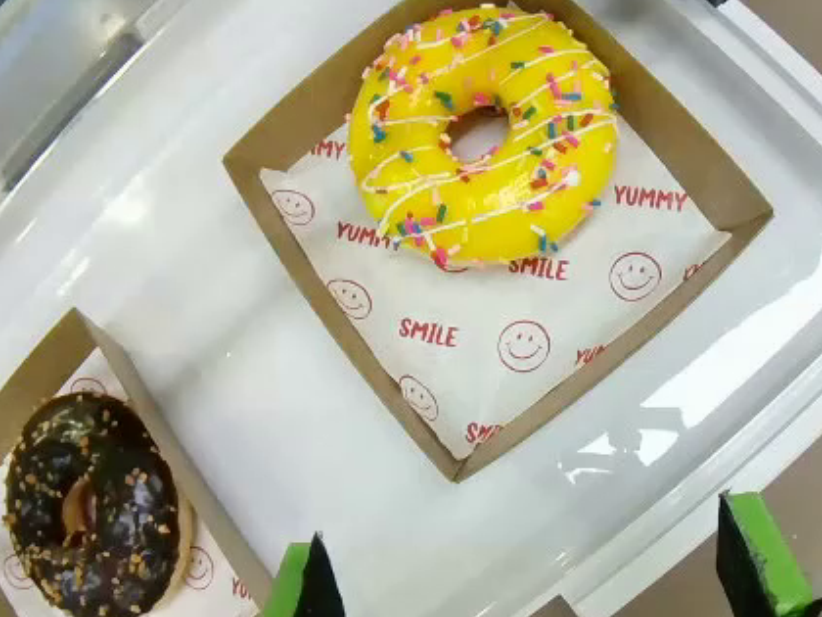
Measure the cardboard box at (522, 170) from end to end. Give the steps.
Real size ≈ 13.8 cm
Endpoints: (330, 331), (645, 69)
Size in pixels = √((645 − 330)² + (331 − 69)²) = 410 px
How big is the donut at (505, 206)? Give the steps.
Real size ≈ 8.8 cm
Endpoints: (351, 153), (615, 116)
Size in pixels = √((615 − 351)² + (153 − 116)²) = 267 px
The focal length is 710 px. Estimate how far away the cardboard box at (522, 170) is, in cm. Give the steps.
Depth = focal length × real size / size in pixels = 710 × 13.8 / 410 = 23.9 cm
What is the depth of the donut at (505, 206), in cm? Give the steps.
Depth = focal length × real size / size in pixels = 710 × 8.8 / 267 = 23.4 cm
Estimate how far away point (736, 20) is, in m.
0.23
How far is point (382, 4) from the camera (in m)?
0.27
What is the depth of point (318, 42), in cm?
27.3
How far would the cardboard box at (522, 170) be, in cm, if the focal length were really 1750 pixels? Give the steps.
Depth = focal length × real size / size in pixels = 1750 × 13.8 / 410 = 58.9 cm
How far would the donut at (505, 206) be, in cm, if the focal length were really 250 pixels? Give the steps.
Depth = focal length × real size / size in pixels = 250 × 8.8 / 267 = 8.2 cm
